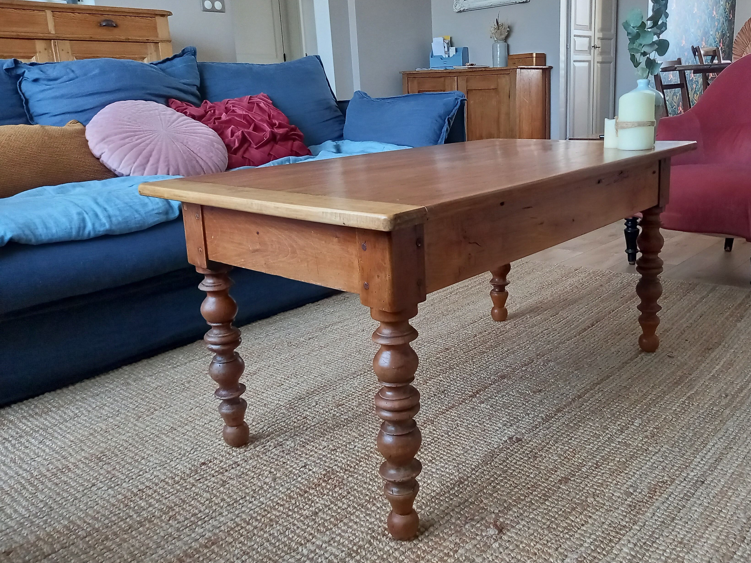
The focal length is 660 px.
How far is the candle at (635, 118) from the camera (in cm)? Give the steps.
Edges: (639, 79), (639, 149)
Real size ≈ 15.2 cm
Size in pixels = 149 − 79 = 70 px
Distance = focal length × real size / size in pixels = 660 × 15.2 / 70 = 143.3 cm
